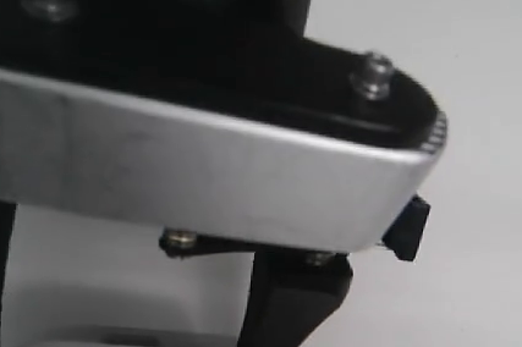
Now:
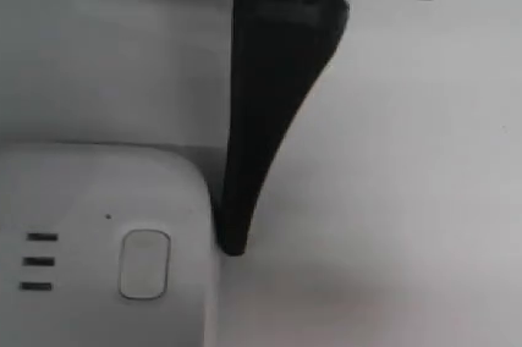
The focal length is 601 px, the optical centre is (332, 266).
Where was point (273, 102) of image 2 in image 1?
[284, 334]
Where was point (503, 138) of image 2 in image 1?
[456, 341]
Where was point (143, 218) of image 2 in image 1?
out of view
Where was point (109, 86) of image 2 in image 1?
[139, 282]
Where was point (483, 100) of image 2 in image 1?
[441, 308]
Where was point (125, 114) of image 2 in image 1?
[150, 306]
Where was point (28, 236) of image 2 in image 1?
out of view
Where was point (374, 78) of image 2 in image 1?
[356, 285]
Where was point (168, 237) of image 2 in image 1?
out of view
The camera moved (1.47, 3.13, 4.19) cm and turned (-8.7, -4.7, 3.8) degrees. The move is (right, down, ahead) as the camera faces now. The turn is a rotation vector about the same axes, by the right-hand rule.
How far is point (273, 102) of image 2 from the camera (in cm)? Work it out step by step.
Match in image 1: (284, 334)
Lens distortion: small
With the camera's turn undone = (284, 334) rotated by (8.7, 4.7, -3.8) degrees = (335, 244)
Shift in y = 244 − 102 = 142 px
Pixels from centre = 244 − 266 = -22 px
Depth = (focal length × move down − pixels from centre × move ahead) ÷ shift = (601 × 3.13 − (-22) × 4.19) ÷ 142 = (1881.13 − (-92.18)) ÷ 142 = 1973.31 ÷ 142 = 13.9 cm
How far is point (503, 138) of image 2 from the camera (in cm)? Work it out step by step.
Match in image 1: (456, 341)
Lens distortion: small
With the camera's turn undone = (456, 341) rotated by (8.7, 4.7, -3.8) degrees = (509, 240)
Shift in y = 240 − 138 = 102 px
Pixels from centre = 240 − 266 = -26 px
Depth = (focal length × move down − pixels from centre × move ahead) ÷ shift = (601 × 3.13 − (-26) × 4.19) ÷ 102 = (1881.13 − (-108.94)) ÷ 102 = 1990.07 ÷ 102 = 19.5 cm
